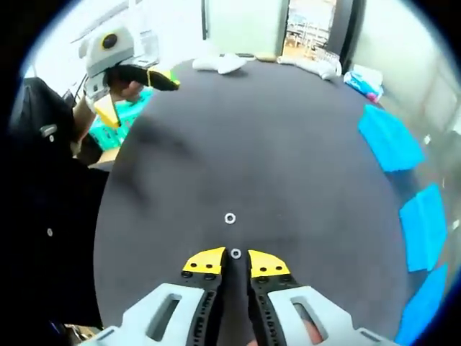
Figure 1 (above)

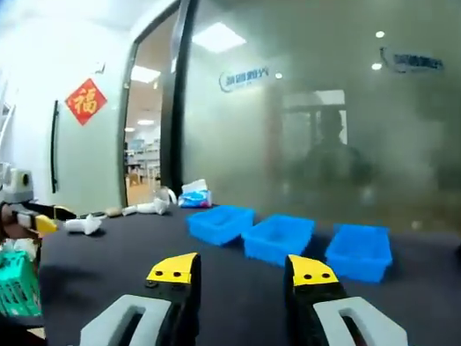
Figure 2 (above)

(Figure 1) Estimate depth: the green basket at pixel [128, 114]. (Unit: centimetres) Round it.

Around 94cm

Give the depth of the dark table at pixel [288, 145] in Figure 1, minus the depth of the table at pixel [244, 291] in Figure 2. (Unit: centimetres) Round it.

-7cm

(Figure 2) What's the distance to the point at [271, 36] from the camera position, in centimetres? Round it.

Around 57cm

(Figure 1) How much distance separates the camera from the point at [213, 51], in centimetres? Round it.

Around 112cm

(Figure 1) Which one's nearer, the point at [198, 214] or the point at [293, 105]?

The point at [198, 214]

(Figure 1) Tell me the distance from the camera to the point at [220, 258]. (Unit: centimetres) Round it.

Around 9cm

